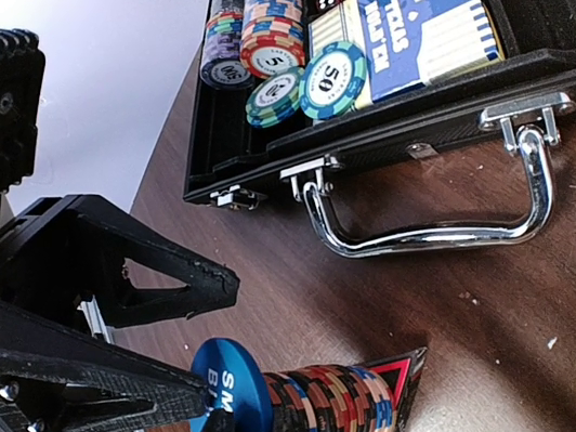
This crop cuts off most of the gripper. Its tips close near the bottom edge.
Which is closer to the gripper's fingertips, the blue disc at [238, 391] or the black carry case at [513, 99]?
The blue disc.

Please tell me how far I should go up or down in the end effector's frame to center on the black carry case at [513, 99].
Up: 8.8 cm.

